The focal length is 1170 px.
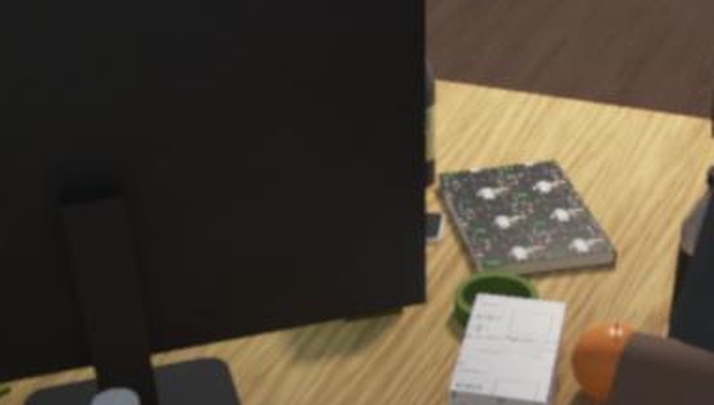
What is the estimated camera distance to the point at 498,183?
1536mm

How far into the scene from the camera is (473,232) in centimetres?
143.3

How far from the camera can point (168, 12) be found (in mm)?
971

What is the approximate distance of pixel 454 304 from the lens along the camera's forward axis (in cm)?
130.6

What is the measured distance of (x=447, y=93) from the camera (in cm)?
182.9

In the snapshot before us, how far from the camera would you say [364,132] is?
3.524 feet

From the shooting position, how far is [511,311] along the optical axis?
1.215 meters

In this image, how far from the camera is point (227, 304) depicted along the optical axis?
1121 millimetres

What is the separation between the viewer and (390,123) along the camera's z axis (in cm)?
107.7
